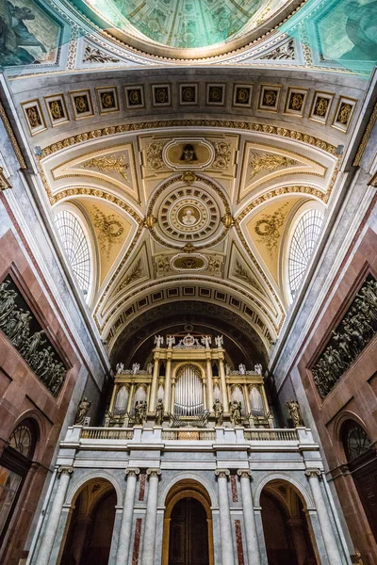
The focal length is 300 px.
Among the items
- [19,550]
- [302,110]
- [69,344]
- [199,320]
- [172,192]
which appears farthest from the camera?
[199,320]

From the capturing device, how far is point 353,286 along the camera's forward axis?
8.53m

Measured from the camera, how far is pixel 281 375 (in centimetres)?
1398

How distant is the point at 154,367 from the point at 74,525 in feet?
22.7

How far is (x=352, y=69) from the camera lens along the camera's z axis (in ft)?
24.1

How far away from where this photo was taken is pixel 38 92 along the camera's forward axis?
822 cm

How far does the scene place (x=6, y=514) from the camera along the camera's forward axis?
7.86 m

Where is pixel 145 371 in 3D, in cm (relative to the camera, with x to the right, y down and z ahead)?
(-225, 468, 1589)

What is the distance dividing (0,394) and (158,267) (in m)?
10.5

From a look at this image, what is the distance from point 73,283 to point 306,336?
29.3 ft

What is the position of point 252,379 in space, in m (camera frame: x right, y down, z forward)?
(3.21, 4.92, 15.27)

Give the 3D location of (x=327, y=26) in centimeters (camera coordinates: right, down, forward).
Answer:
(341, -627, 741)

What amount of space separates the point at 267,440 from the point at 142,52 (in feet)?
46.3

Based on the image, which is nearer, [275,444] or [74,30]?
[74,30]

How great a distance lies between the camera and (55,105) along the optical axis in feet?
29.2

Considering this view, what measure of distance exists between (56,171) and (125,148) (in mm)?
2840

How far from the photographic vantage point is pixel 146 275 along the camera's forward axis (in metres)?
16.8

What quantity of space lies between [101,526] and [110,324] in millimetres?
8529

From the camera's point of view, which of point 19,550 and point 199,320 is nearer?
point 19,550

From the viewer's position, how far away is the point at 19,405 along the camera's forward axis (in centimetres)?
823

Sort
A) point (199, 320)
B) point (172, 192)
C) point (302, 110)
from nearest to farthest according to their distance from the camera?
1. point (302, 110)
2. point (172, 192)
3. point (199, 320)

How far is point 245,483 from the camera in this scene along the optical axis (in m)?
9.84
